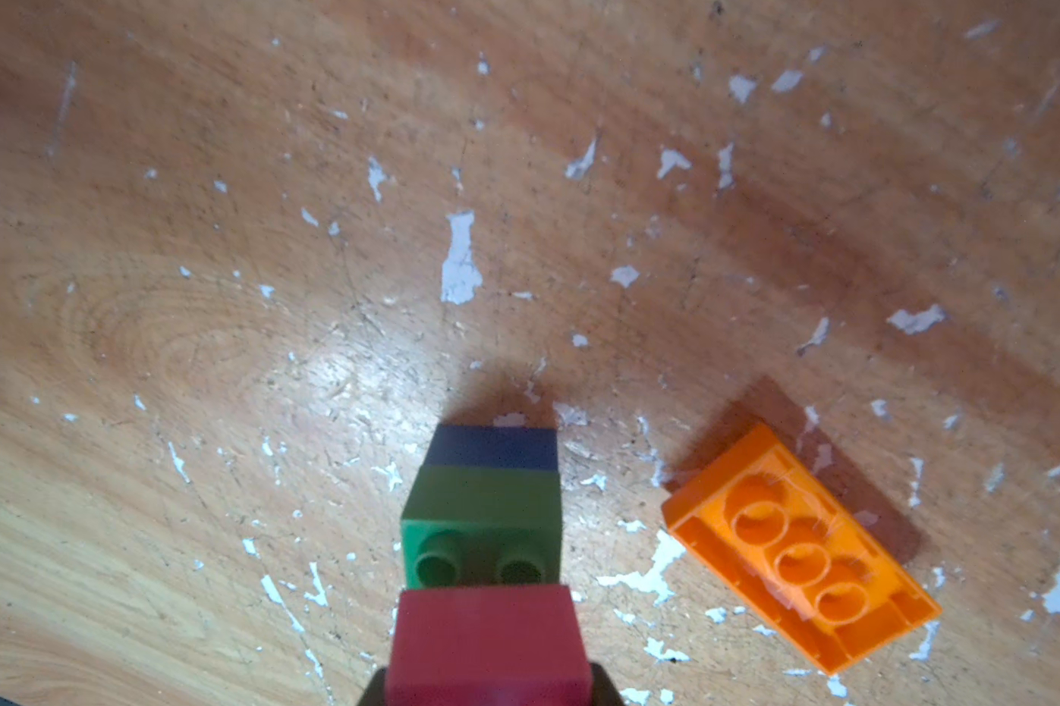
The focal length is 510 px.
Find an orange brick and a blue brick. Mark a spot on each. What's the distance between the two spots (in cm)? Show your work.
Orange brick: at (755, 513), depth ≈ 12.2 cm
Blue brick: at (467, 447), depth ≈ 12.4 cm
Gap across the image ≈ 7.1 cm
Depth gap = 12.4 - 12.2 = 0.2 cm
Straight-line distance = sqrt(gap across the image^2 + depth gap^2) = sqrt(7.1^2 + 0.2^2) = 7.1 cm
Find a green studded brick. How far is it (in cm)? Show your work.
Pixel: (482, 516)
Edge pixels: (402, 528), (562, 521)
Size in the image = sqrt((562 - 402)^2 + (528 - 521)^2) = 160 px
Real size ≈ 3.2 cm
Distance = focal length * real size / size in the image = 510 * 3.2 / 160 = 10.2 cm
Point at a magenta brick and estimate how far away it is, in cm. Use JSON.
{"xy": [486, 687], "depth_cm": 7.5}
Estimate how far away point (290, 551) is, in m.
0.16
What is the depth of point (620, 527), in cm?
14.2
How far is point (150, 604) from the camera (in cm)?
17.3
